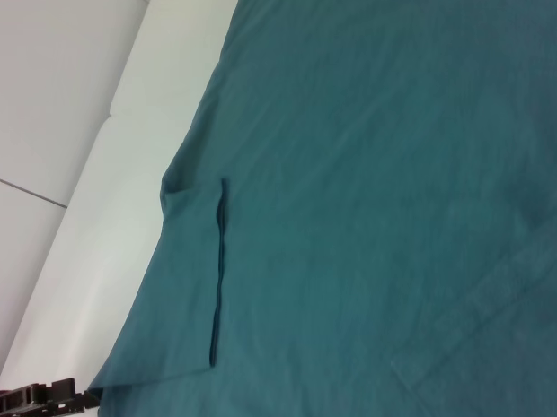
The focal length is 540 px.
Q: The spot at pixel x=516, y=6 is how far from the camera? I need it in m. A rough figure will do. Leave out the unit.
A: 0.36
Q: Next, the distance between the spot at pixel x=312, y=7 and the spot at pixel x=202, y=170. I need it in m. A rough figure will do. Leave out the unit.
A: 0.20
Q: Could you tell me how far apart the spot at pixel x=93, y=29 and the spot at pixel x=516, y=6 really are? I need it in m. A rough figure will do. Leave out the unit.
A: 0.73
